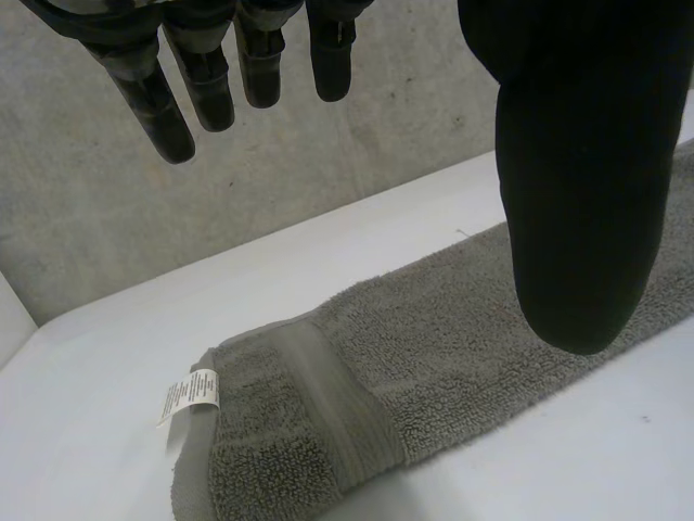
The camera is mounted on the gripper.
depth of pixel (301, 149) - 70.7 centimetres
d(pixel (115, 103), pixel (356, 219)) - 39.2 centimetres
proximity winner pixel (338, 143) vs pixel (115, 103) - pixel (115, 103)
pixel (336, 219) observed depth - 70.9 centimetres
foreground pick, pixel (202, 314) vs pixel (356, 219) - pixel (202, 314)
line length pixel (301, 149) to pixel (338, 143) - 6.4 centimetres
pixel (81, 152) depth value - 61.4 centimetres
